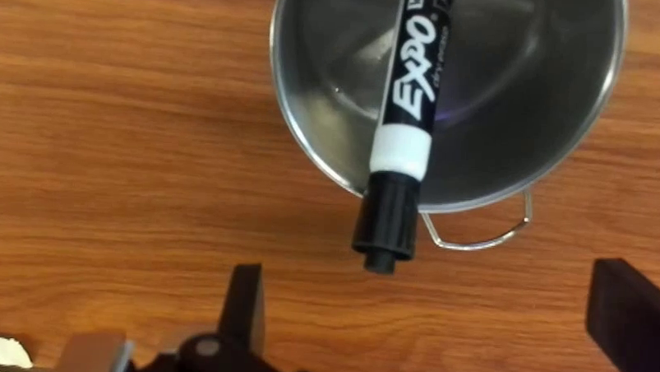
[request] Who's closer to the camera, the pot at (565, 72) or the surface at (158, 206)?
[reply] The pot at (565, 72)
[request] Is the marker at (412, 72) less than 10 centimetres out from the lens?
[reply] No
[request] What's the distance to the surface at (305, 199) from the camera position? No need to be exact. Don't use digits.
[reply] Twenty-six centimetres
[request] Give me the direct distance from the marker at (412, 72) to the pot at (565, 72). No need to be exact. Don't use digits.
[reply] Five centimetres
